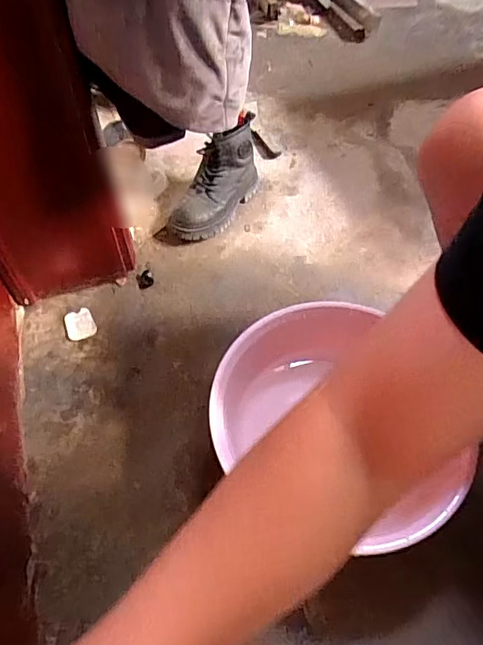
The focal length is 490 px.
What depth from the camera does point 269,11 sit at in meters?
1.509

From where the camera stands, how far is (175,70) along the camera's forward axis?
1.770ft

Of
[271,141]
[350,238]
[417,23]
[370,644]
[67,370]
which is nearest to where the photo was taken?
[370,644]

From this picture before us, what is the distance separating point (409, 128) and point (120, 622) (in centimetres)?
125.9

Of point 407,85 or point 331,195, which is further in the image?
point 407,85

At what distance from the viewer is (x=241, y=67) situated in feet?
1.865

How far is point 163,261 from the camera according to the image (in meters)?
0.974

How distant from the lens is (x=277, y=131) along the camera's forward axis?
1.221 metres

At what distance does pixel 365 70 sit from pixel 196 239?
78.7 cm

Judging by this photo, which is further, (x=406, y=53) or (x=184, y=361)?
(x=406, y=53)

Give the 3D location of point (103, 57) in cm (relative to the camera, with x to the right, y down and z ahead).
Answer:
(-16.0, -30.6, 56.2)

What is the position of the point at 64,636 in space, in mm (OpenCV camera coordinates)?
(-228, 404, 625)

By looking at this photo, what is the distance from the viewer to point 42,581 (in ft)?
2.120

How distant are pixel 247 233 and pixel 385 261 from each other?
0.951 ft

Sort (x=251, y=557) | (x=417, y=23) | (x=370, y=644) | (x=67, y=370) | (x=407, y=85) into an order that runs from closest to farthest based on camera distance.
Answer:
(x=251, y=557)
(x=370, y=644)
(x=67, y=370)
(x=407, y=85)
(x=417, y=23)

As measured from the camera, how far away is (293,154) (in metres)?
1.155

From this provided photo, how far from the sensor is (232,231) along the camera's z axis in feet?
3.322

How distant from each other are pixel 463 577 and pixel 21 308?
835 mm

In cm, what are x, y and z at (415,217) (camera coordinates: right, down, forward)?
(38.0, -22.8, 106.0)

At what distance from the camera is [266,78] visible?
1.335 metres

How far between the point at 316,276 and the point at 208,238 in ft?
0.770

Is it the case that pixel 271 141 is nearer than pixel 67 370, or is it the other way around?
pixel 67 370

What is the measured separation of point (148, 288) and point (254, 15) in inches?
41.12
